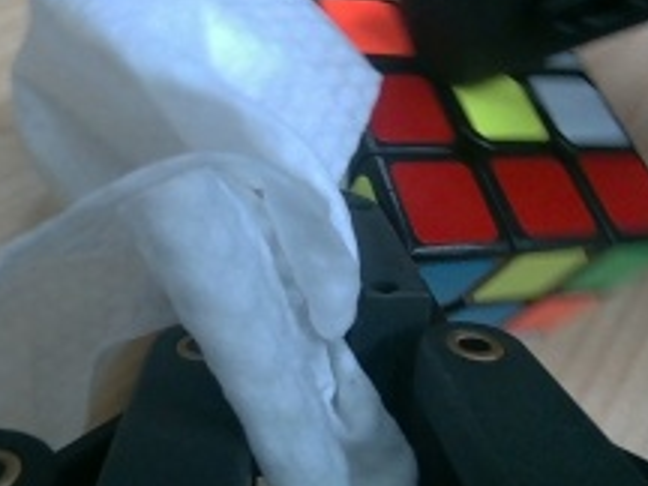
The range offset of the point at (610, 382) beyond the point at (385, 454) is 0.094 meters.
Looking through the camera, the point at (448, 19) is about 0.091 meters away.
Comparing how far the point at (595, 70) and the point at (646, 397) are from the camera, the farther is the point at (595, 70).
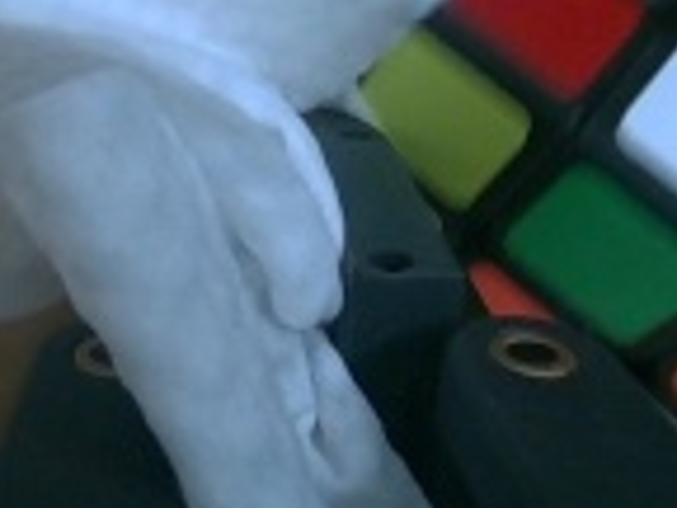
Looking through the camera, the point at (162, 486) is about 0.064 meters away.
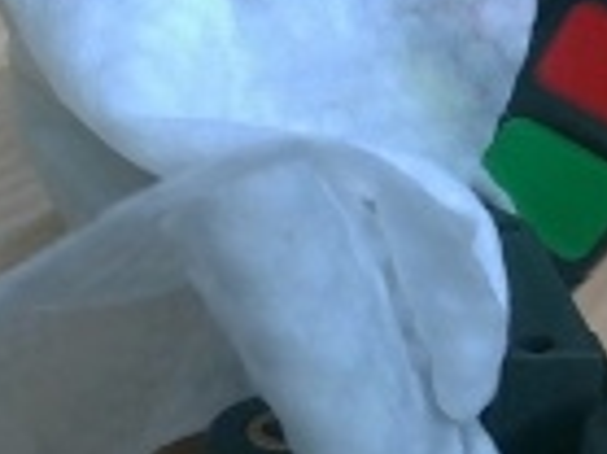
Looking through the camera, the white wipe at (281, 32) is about 0.076 meters away.
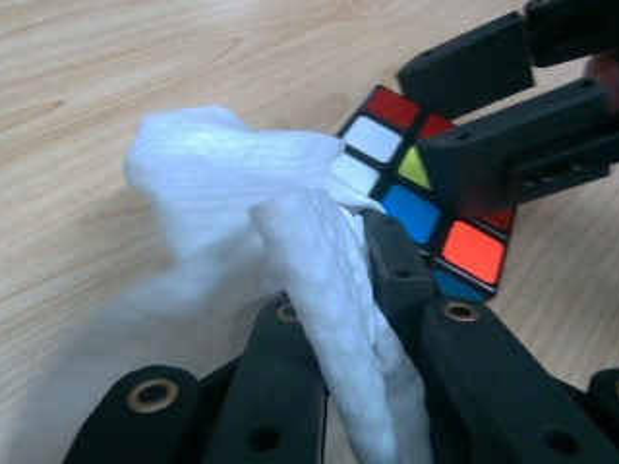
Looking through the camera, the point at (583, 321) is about 0.176 meters away.
